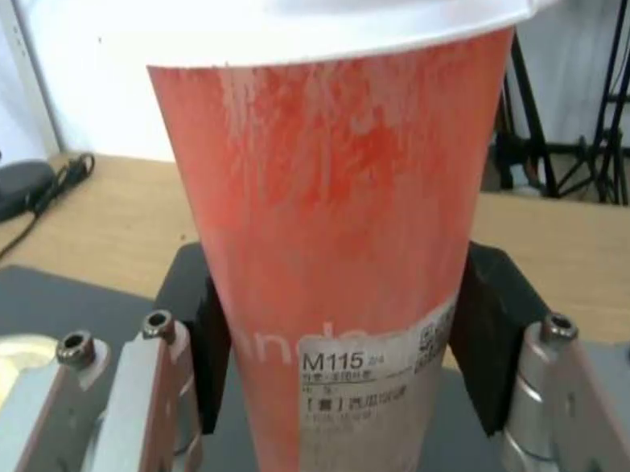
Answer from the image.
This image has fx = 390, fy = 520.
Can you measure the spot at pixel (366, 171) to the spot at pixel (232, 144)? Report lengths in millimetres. 22 mm
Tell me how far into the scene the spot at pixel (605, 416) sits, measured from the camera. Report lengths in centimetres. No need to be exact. 6 cm
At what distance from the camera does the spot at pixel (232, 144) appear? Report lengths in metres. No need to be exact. 0.06 m
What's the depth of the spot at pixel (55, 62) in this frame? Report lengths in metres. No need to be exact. 0.71 m
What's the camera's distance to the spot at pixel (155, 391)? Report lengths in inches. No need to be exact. 3 in
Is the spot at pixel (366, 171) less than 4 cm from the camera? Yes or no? No
